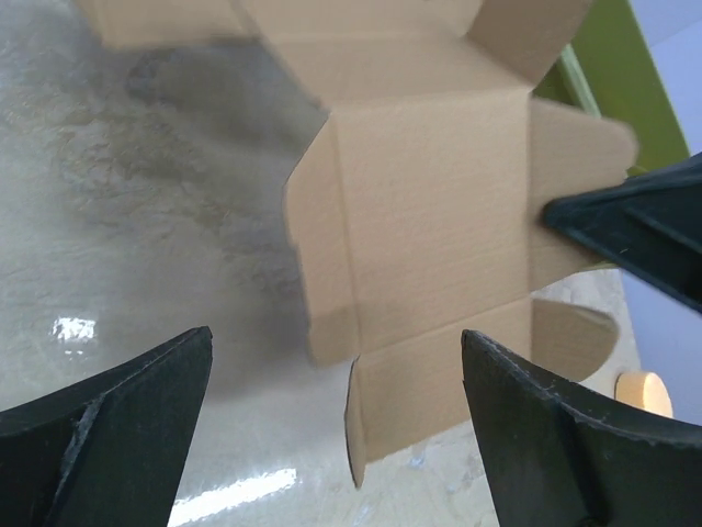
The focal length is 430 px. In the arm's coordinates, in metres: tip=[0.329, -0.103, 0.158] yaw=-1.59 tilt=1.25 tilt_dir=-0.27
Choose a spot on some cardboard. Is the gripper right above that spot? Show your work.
Cardboard: pixel (422, 183)
Where the gripper would land: (194, 369)
Offset right in the picture: about 0.035 m
Offset up in the picture: about 0.066 m
Picture right, in the arm's axes = (cos(yaw), sin(yaw)) = (cos(-1.59), sin(-1.59)) = (-0.019, -1.000)
Picture up, in the arm's axes = (-sin(yaw), cos(yaw)) = (1.000, -0.019)
Move = offset right * picture right + offset up * picture up = 0.035 * (-0.019, -1.000) + 0.066 * (1.000, -0.019) = (0.065, -0.036) m
Target = tip + move = (0.329, -0.103) + (0.065, -0.036) = (0.394, -0.139) m
Length of the move = sqrt(0.065^2 + (-0.036)^2) = 0.074 m
Lined up (within 0.02 m)? 0.074 >= 0.02, so no
